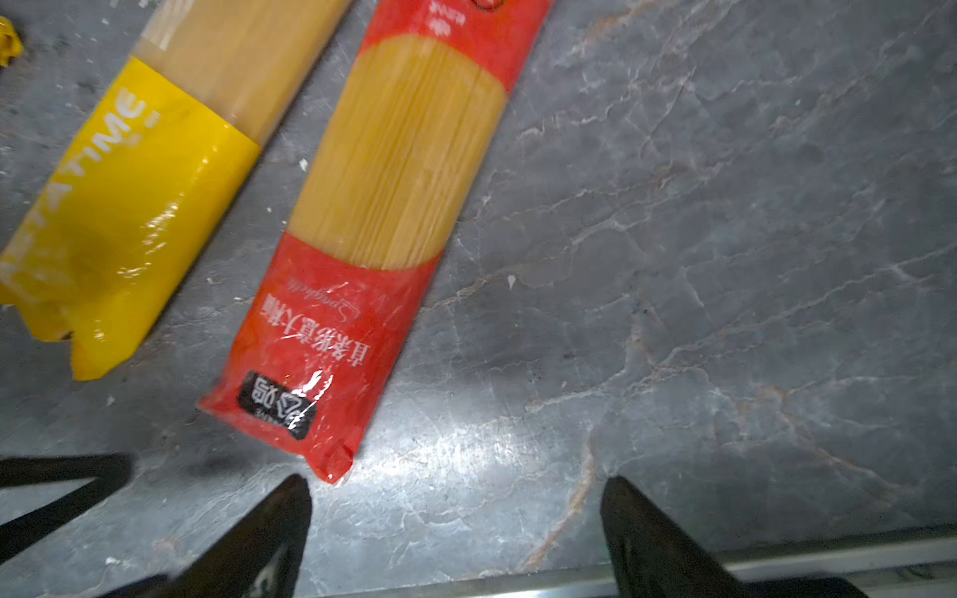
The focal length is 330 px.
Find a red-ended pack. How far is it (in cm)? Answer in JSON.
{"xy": [393, 207], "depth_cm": 16.9}
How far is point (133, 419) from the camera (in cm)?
20.4
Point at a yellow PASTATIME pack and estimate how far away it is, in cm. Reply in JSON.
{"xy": [155, 181], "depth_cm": 17.6}
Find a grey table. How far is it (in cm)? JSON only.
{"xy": [724, 258], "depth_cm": 18.0}
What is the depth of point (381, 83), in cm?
17.0
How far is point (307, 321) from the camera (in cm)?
16.5
